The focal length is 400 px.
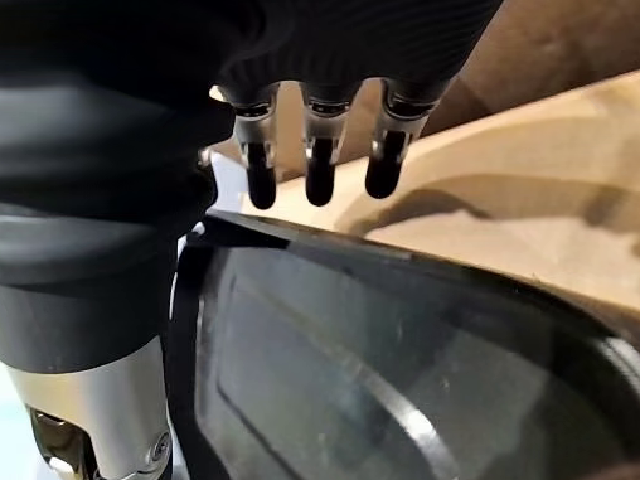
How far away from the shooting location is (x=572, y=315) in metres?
0.113

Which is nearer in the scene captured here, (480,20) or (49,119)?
(49,119)

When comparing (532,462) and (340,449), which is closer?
(532,462)

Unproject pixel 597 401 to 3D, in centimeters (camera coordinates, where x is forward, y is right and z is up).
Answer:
(10.4, 7.2, -4.2)

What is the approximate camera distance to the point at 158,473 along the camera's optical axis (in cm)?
8.1

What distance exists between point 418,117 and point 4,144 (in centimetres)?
11.5

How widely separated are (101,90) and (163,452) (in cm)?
7.4

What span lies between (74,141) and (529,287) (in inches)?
4.88

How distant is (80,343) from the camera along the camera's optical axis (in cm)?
6.0

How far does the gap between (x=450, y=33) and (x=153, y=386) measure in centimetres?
8.9

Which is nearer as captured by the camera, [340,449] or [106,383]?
[106,383]

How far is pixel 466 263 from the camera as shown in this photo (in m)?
0.144

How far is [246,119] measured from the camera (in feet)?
0.471

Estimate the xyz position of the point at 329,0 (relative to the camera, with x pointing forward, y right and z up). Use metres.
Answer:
(0.070, 0.001, 0.040)

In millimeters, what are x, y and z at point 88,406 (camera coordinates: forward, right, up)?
(65, -40, -29)

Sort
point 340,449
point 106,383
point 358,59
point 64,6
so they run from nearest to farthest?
point 64,6 → point 106,383 → point 358,59 → point 340,449

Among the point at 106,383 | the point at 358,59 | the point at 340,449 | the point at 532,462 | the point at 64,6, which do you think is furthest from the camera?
the point at 340,449

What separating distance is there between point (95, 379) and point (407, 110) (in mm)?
112

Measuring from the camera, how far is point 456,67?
96 millimetres

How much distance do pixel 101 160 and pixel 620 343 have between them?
0.404 feet

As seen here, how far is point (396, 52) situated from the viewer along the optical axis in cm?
8.6

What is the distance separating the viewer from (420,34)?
3.19 inches

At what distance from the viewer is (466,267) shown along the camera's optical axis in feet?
0.458
